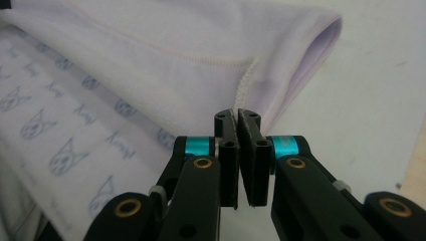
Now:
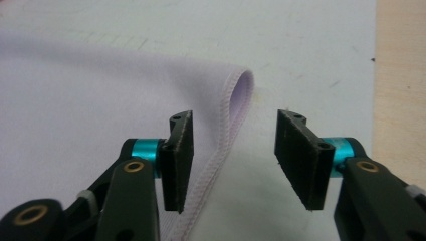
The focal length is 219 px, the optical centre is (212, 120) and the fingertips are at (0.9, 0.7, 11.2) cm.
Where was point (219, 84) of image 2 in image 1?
[294, 38]
